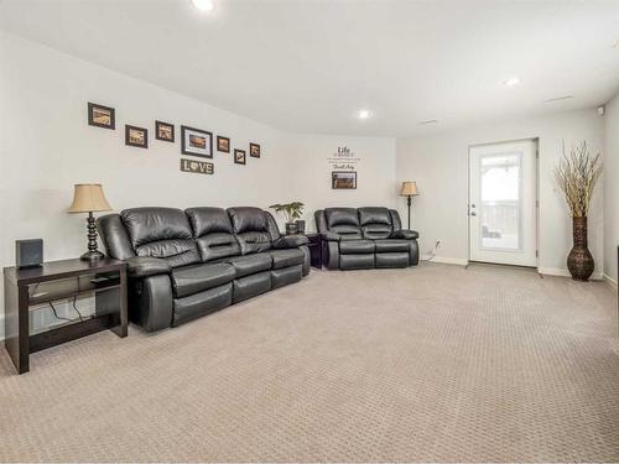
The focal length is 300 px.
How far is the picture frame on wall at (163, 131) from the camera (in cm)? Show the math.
Edges: (164, 122), (164, 141)
True size ≈ 22.3 cm
Apparent size = 141 − 122 = 19 px
Depth = focal length × true size / apparent size = 300 × 22.3 / 19 = 352.1 cm
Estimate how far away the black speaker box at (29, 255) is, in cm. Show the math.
Edges: (29, 238), (29, 268)
True size ≈ 21.1 cm
Apparent size = 268 − 238 = 30 px
Depth = focal length × true size / apparent size = 300 × 21.1 / 30 = 211.0 cm
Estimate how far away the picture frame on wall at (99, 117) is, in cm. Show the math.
Edges: (87, 116), (115, 116)
True size ≈ 26.7 cm
Apparent size = 115 − 87 = 28 px
Depth = focal length × true size / apparent size = 300 × 26.7 / 28 = 286.1 cm
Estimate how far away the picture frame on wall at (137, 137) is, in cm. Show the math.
Edges: (136, 126), (136, 147)
True size ≈ 22.5 cm
Apparent size = 147 − 126 = 21 px
Depth = focal length × true size / apparent size = 300 × 22.5 / 21 = 321.4 cm
